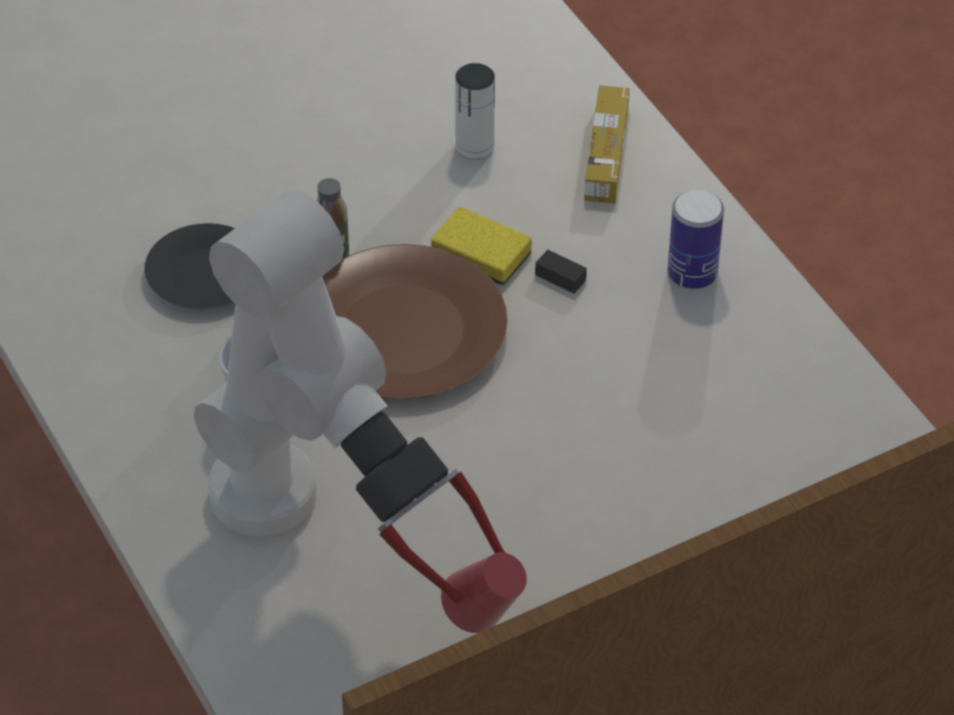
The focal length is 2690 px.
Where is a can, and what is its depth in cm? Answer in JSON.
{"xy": [474, 110], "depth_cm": 356.1}
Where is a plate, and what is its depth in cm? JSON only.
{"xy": [420, 315], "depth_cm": 343.5}
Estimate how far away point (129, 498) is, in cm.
323.8
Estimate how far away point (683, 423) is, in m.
3.320
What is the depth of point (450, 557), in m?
3.180
